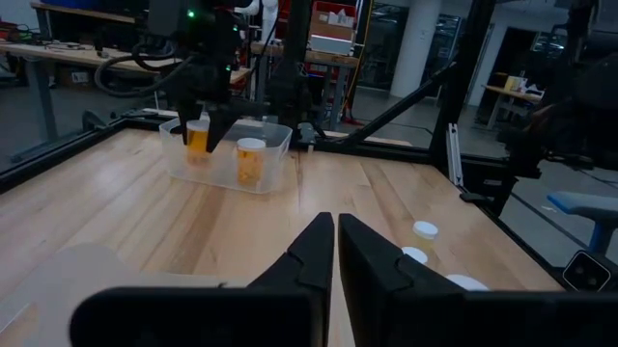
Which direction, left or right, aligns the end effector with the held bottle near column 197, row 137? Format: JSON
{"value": "left"}

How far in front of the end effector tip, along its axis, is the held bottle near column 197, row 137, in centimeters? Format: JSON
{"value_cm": 39.3}

